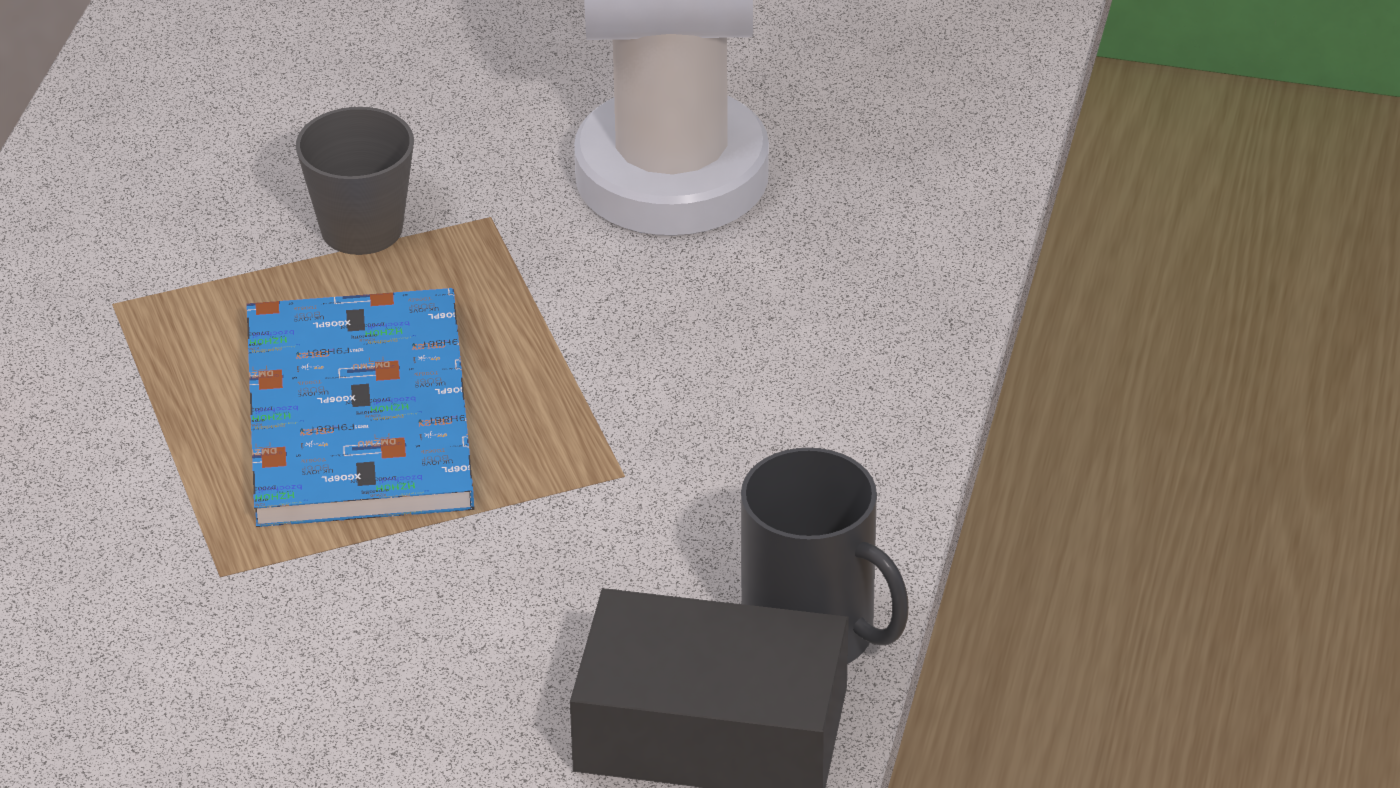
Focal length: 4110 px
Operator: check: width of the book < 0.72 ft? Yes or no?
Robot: Yes.
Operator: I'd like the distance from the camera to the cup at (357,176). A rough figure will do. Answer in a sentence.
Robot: That's 9 ft.
